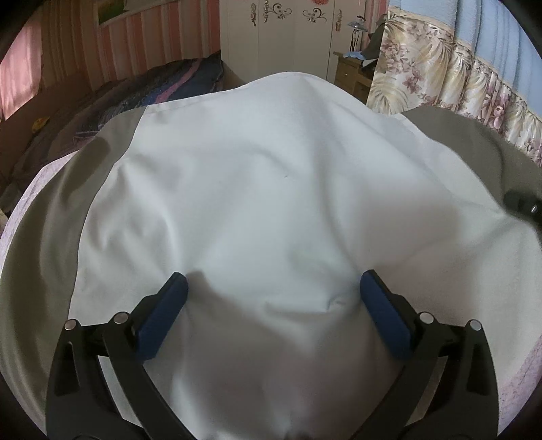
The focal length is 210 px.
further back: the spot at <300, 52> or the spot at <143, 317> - The spot at <300, 52>
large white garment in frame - Yes
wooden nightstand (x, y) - <352, 71>
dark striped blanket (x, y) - <163, 85>
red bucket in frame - No
